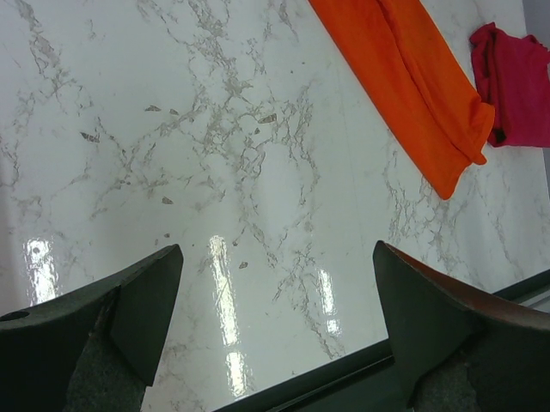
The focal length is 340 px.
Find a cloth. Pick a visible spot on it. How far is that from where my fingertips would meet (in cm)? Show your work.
Where the fingertips would meet: pixel (276, 249), depth ≈ 14.9 cm
Cloth: pixel (510, 64), depth ≈ 58.4 cm
Ahead = object depth - fingertip depth = 58.4 - 14.9 = 43.5 cm
Right of the fingertips ≈ 40.7 cm
Down from the fingertips ≈ -26.9 cm
Total distance = √(ahead² + right² + down²) = √(43.5² + 40.7² + (-26.9)²) = 65.4 cm
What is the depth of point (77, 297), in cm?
8.7
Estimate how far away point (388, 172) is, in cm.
47.4
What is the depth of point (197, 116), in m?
0.349
